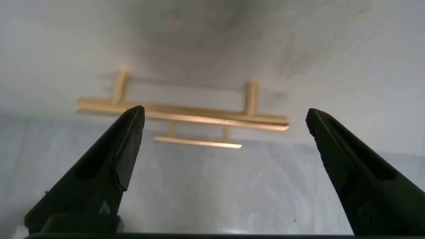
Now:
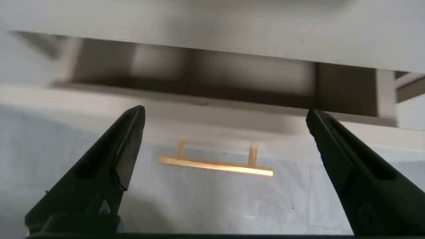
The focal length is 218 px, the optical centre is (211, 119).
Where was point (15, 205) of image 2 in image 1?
out of view
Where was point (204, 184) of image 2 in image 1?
[186, 193]
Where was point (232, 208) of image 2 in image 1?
[220, 223]
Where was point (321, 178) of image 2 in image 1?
[327, 183]
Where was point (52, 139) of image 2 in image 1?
out of view
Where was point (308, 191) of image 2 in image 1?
[313, 200]
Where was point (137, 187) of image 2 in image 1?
hidden
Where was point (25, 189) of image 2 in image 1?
out of view
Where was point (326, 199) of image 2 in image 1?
[334, 209]
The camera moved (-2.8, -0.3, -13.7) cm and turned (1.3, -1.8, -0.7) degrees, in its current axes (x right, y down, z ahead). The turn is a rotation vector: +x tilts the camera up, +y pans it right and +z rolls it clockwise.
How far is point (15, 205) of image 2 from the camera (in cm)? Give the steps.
Match in image 1: out of view, so can't triangulate
Depth by eye ≈ 69.5 cm
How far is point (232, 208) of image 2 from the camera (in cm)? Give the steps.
Match in image 1: (220, 223)
Lens distortion: small
Without the rotation = (220, 223) rotated by (-1.3, 1.8, 0.7) degrees = (226, 229)
Shift in y = 229 - 208 = 21 px
Pixels from centre = 229 - 119 = 110 px
Depth = (focal length × move down - pixels from centre × move ahead) / shift = (218 × (-0.3) - 110 × (-13.7)) / 21 = (-65.4 - (-1507)) / 21 = 1441.6 / 21 = 68.6 cm
